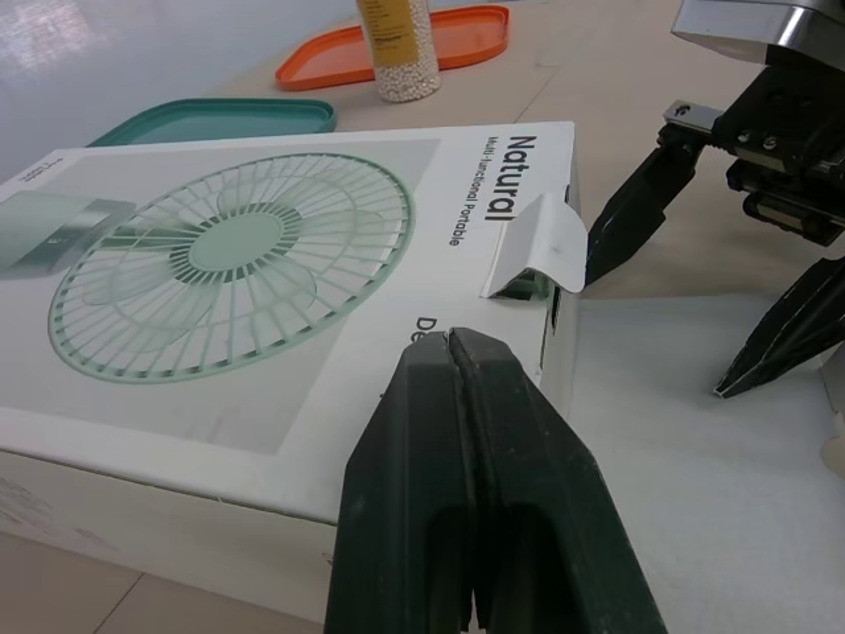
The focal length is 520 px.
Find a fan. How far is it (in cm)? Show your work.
Pixel: (239, 264)
Edge pixels: (52, 340), (410, 197)
Apparent span = √((410 - 52)² + (340 - 197)²) = 386 px
Actual span ≈ 10.3 cm
Depth = focal length · actual span / apparent span = 520 · 10.3 / 386 = 13.9 cm
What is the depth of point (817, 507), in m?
0.146
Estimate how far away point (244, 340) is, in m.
0.122
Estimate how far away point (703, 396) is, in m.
0.175
